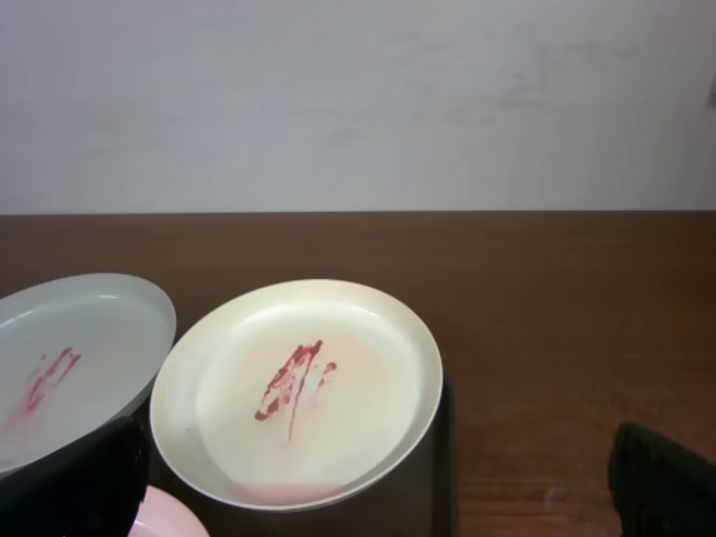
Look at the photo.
Suppose you drive the end effector forward by 0.5 m. Would you still come up short of the pale green plate at pixel [32, 379]?
No

Which way should the end effector shift to line up with the pale green plate at pixel [32, 379], left or right?
left

